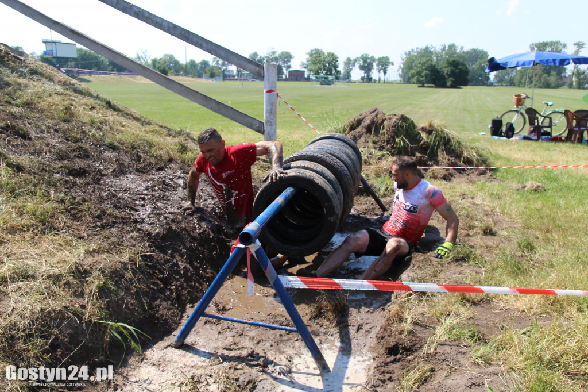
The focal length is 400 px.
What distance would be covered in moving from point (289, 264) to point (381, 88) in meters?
64.9

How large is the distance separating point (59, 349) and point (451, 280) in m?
3.60

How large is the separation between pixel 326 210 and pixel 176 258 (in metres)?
1.77

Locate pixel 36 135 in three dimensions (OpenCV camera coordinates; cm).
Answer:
(-343, -81, 536)

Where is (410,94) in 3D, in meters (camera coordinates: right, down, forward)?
(13.76, -11.93, 47.38)

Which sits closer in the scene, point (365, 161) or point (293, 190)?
point (293, 190)

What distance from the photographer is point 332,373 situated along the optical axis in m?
3.27

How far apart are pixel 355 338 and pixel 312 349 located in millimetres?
647

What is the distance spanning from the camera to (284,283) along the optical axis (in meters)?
3.49

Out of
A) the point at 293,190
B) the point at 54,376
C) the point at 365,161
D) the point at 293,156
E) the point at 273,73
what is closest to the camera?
the point at 54,376

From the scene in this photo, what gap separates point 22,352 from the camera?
286cm

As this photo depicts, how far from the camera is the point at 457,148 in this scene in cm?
935

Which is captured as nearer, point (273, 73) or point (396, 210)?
point (396, 210)

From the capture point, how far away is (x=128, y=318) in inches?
139

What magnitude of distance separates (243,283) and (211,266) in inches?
18.5

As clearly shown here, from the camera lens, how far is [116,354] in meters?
3.29

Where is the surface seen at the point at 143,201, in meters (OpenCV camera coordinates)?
(-1.86, 0.07, 5.00)

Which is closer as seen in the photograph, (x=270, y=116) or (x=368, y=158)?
(x=270, y=116)

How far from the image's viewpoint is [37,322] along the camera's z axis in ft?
9.86

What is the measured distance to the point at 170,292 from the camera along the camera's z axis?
13.5 feet

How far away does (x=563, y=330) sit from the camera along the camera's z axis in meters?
3.17

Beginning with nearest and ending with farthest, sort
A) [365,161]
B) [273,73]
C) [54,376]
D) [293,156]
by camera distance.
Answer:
1. [54,376]
2. [293,156]
3. [273,73]
4. [365,161]

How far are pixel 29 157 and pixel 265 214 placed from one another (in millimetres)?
3233
